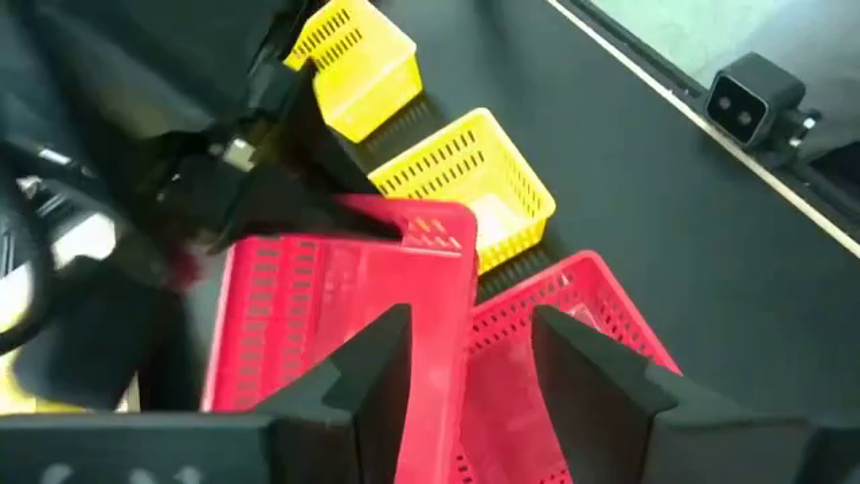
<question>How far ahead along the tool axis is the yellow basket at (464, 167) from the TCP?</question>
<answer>277 mm</answer>
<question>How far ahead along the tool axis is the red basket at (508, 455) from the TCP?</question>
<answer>126 mm</answer>
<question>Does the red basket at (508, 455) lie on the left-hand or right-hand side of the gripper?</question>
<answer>Right</answer>
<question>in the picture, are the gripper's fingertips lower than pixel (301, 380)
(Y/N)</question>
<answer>N</answer>
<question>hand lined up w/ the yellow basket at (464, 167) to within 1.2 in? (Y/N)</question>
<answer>Y</answer>
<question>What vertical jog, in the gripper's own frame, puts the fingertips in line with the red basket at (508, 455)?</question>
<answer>Down 173 mm</answer>
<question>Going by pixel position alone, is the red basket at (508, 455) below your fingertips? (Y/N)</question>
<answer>Y</answer>
